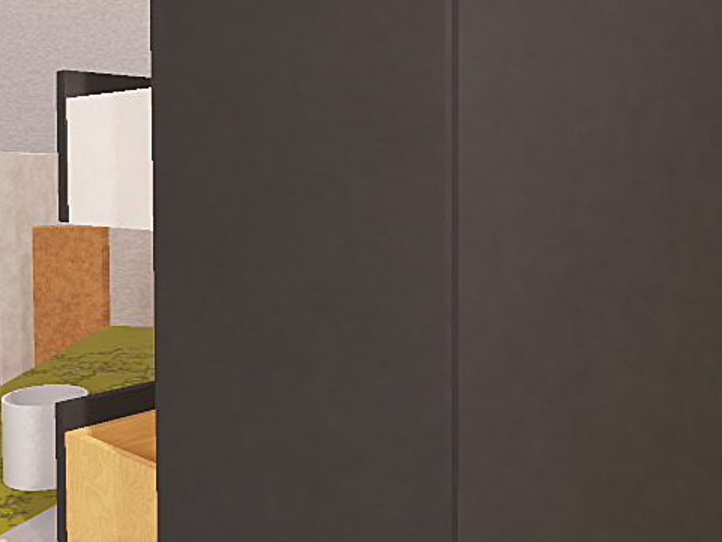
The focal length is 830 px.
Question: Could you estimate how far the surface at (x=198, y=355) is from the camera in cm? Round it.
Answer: 51 centimetres.

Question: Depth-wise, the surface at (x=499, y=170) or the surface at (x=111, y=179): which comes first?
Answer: The surface at (x=499, y=170).

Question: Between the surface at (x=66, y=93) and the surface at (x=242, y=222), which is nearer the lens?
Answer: The surface at (x=242, y=222).

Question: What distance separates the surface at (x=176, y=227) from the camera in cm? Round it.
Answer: 51 centimetres.

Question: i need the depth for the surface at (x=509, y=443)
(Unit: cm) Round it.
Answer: 43 centimetres.

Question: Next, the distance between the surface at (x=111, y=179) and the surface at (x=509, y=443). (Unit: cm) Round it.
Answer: 33 centimetres.

